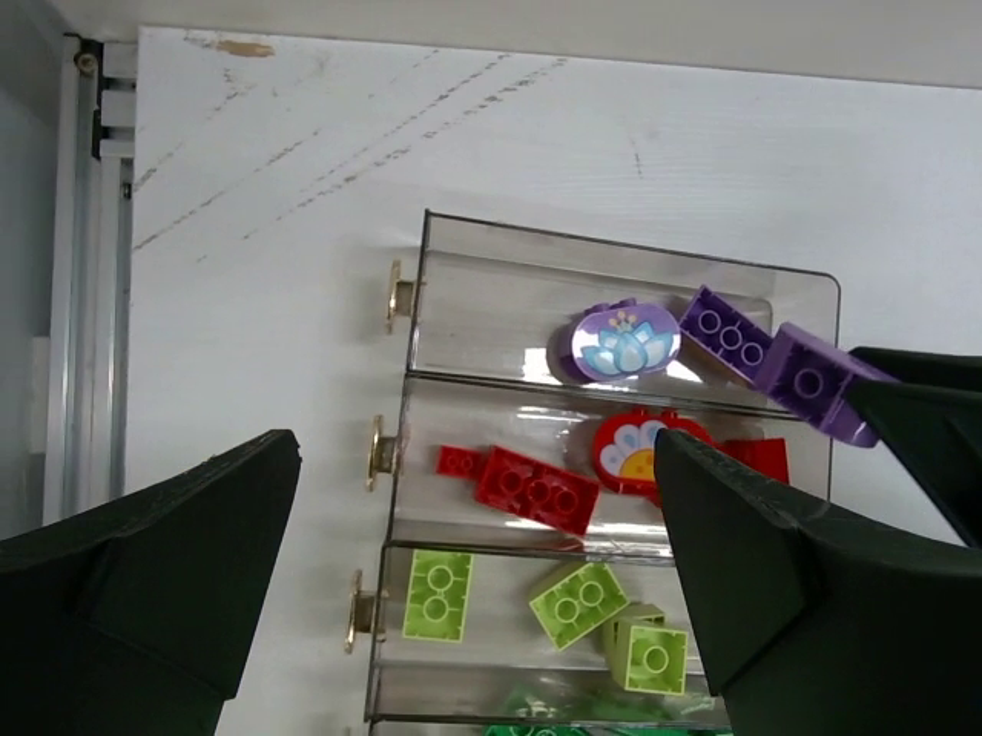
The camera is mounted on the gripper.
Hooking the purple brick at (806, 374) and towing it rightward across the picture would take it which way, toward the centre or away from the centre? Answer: away from the centre
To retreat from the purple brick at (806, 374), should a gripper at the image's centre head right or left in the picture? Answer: left
